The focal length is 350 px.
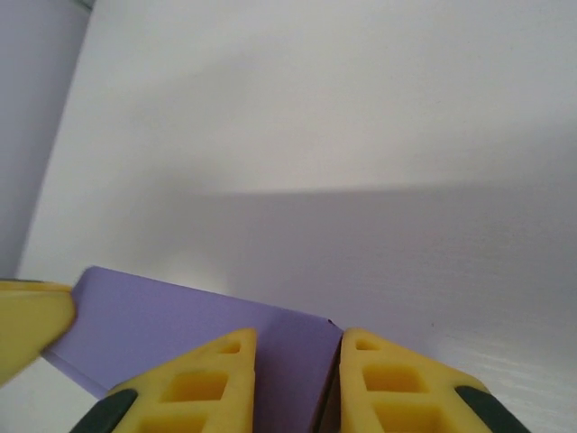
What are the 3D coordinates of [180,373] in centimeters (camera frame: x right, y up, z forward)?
(-2.2, -3.2, 7.1)

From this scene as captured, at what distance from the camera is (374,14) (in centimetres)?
22.1

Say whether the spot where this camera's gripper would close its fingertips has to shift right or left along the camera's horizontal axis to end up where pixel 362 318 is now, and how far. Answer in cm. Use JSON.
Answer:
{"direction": "right", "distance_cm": 3.5}

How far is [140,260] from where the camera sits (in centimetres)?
30.8

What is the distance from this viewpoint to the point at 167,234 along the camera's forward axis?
0.293 meters

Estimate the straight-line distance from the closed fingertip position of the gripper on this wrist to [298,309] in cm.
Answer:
10.8

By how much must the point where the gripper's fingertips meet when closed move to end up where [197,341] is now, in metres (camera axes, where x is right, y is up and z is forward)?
(-0.029, -0.003, 0.013)

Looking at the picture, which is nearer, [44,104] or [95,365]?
[95,365]

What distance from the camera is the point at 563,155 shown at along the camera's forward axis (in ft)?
0.470

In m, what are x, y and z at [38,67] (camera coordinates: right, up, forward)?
(-0.402, 0.237, 0.556)

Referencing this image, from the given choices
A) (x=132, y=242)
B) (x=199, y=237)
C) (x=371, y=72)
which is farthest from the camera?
(x=132, y=242)

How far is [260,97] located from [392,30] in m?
0.104

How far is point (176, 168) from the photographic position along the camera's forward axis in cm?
31.1

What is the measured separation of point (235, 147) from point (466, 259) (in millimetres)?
180

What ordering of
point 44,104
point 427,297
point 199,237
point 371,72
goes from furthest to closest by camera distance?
point 44,104 > point 199,237 > point 371,72 > point 427,297

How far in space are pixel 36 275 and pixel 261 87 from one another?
385 mm

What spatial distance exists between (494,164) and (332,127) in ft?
0.313

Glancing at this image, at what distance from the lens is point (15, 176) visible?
0.534m

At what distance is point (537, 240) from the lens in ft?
0.463

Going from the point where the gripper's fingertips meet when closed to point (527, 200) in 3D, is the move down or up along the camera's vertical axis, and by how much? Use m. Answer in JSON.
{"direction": "up", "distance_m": 0.042}

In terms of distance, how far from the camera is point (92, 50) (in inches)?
20.87

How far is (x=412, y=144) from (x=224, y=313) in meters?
0.132

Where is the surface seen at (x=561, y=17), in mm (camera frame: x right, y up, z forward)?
(121, 89, 157)

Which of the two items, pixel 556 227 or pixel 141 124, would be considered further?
pixel 141 124

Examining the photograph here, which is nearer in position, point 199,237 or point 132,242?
point 199,237

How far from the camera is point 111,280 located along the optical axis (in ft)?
0.510

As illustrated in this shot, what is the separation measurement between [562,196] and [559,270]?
3.0cm
